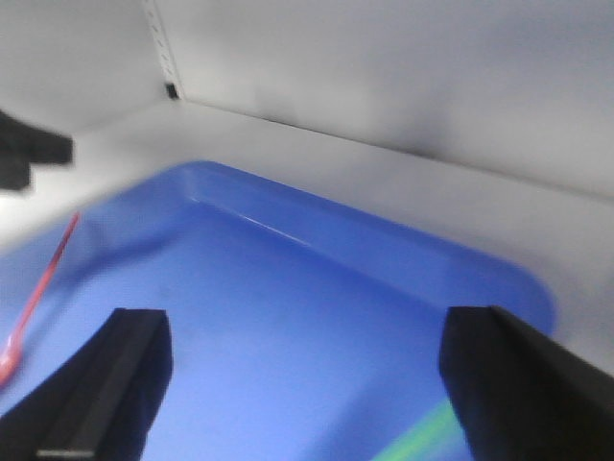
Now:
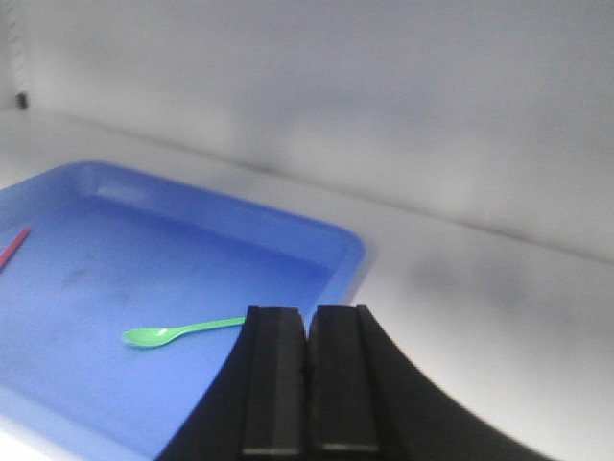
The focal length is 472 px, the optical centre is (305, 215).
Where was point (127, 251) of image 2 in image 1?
[208, 285]
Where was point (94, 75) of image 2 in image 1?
[224, 54]
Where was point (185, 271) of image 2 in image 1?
[270, 324]
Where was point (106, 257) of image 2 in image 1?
[181, 294]
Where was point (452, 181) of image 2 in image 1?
out of view
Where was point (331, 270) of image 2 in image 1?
hidden
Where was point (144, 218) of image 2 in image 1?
[243, 234]
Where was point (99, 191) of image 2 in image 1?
[201, 197]
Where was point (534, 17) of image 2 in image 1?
out of view
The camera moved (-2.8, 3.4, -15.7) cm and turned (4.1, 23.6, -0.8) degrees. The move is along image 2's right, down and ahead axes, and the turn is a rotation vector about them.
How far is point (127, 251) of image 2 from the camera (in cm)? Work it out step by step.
In image 1: (208, 285)
Lens distortion: small
Without the rotation = (208, 285) rotated by (-4.1, -23.6, 0.8) degrees = (-33, 335)
Disparity in x = -33 − 127 = -160 px
Pixels from centre = -33 − 305 = -338 px
Depth = (focal length × move right − pixels from centre × move ahead) / disparity = (472 × (-2.8) − (-338) × (-15.7)) / (-160) = (-1321.6 − 5306.6) / (-160) = -6628.2 / (-160) = 41.4 cm
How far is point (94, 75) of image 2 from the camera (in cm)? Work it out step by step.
In image 1: (224, 54)
Lens distortion: small
Without the rotation = (224, 54) rotated by (-4.1, -23.6, 0.8) degrees = (2, 64)
Disparity in x = 2 − 94 = -92 px
Pixels from centre = 2 − 305 = -303 px
Depth = (focal length × move right − pixels from centre × move ahead) / disparity = (472 × (-2.8) − (-303) × (-15.7)) / (-92) = (-1321.6 − 4757.1) / (-92) = -6078.7 / (-92) = 66.1 cm
